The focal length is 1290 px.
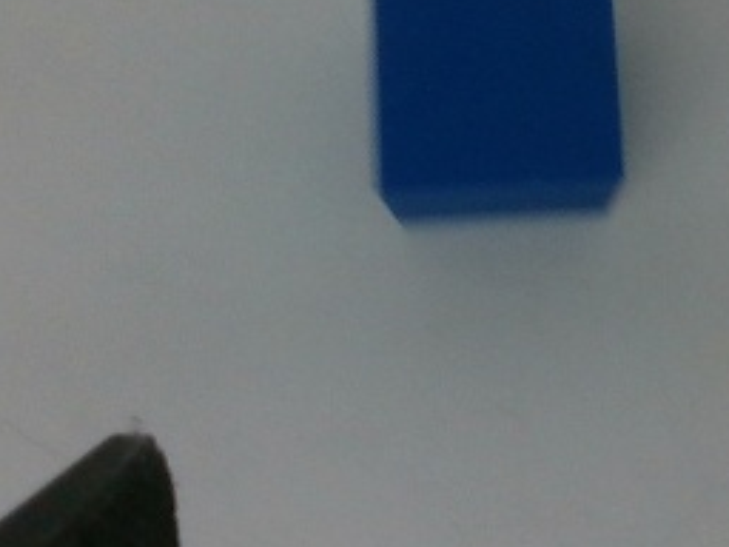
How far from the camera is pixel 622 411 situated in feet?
0.967

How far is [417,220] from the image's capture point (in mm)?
292

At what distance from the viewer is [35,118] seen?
0.311m

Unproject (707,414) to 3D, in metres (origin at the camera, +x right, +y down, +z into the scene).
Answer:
(0.079, 0.033, 0.293)

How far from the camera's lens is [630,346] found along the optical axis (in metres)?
0.295

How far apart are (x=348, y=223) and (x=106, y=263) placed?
0.186 ft

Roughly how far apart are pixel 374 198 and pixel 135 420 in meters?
0.074

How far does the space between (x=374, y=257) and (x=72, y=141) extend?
0.076m

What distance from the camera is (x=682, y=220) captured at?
11.53 inches

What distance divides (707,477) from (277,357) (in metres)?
0.103

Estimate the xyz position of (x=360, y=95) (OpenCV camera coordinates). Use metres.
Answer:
(-0.001, -0.042, 0.303)

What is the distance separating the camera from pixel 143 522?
0.366 ft

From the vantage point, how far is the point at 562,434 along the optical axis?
0.296 metres

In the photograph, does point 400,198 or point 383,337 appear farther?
point 383,337

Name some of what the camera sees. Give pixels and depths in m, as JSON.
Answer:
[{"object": "blue cube", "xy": [496, 86], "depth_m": 0.243}]

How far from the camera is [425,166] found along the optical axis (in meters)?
0.244
